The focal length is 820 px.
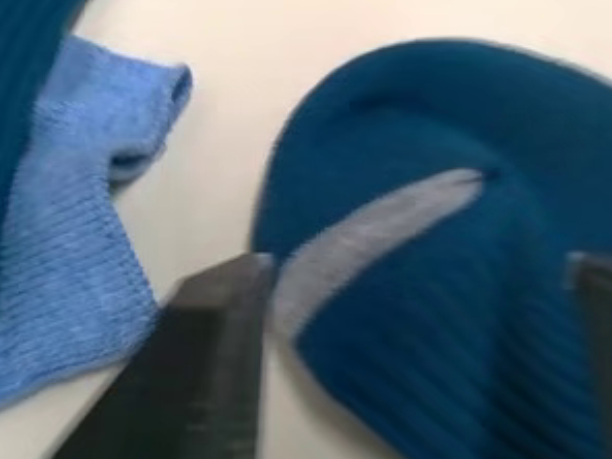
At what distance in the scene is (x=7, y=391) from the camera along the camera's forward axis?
0.116 meters

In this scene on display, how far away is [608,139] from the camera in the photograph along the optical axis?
13.0 cm

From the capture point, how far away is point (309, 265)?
0.383 ft

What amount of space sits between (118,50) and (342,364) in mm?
86

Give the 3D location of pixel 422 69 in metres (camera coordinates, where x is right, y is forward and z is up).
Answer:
(0.020, 0.136, 0.027)

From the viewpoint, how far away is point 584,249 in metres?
0.116

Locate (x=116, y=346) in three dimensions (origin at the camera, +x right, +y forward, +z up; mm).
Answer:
(-27, 119, -17)

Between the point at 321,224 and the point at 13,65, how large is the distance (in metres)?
0.068

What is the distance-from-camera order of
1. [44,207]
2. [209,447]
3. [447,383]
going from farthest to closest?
[44,207] → [447,383] → [209,447]

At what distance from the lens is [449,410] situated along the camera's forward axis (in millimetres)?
103

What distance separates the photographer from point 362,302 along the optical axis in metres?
0.113

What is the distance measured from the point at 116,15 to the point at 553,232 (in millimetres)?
101

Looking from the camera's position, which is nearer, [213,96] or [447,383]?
[447,383]

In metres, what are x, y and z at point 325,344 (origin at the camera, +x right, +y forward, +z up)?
(0.003, 0.111, -0.015)

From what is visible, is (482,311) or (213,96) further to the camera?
(213,96)

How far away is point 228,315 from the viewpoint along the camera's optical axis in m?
0.079

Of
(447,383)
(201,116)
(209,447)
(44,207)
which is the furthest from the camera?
(201,116)

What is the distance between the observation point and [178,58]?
16.1 cm

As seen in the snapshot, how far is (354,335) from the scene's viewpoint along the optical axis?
0.362ft

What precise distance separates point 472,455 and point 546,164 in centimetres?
4.8

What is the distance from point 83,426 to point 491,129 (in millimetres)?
85
